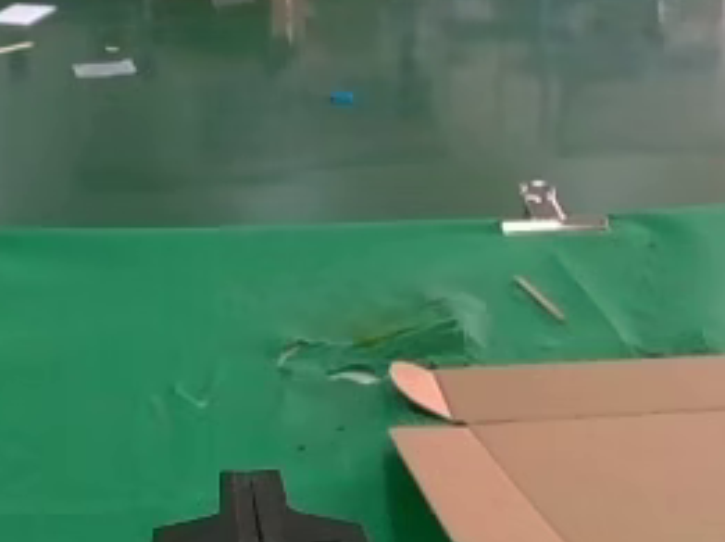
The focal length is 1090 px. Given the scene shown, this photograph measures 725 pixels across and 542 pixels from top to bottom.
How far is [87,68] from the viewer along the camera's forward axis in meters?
3.19

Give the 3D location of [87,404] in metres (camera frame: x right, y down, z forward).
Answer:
(-0.161, 0.078, 0.638)

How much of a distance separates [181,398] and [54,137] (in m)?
2.26

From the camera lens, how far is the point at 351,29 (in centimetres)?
356.3

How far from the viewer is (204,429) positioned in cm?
62.2

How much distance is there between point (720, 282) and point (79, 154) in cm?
211.5

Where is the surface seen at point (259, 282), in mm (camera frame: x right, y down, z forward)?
(-73, 7, 768)

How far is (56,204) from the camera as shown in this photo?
2.45 meters

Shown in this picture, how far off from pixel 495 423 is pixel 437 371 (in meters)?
0.07

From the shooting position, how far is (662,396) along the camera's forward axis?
25.69 inches

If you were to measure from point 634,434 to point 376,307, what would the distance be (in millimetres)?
195

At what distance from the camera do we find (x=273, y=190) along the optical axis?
2558 mm

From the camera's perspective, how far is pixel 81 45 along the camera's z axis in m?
3.37

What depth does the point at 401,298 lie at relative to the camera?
759 millimetres

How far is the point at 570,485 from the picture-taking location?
1.864 feet

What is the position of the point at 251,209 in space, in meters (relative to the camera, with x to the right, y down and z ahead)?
(-0.252, -0.139, 2.462)

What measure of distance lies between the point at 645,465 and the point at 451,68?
108.93 inches

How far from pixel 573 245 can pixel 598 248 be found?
1.8 centimetres
